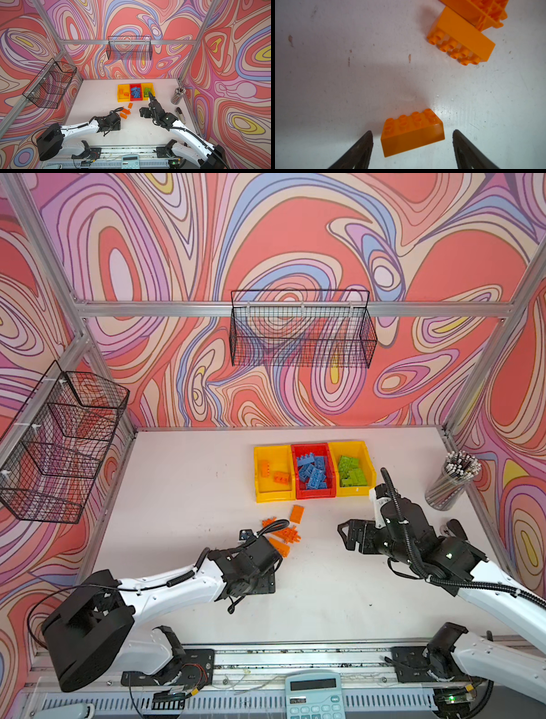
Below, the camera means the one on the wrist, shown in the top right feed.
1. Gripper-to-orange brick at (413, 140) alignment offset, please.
Right 0.002 metres / down 0.003 metres
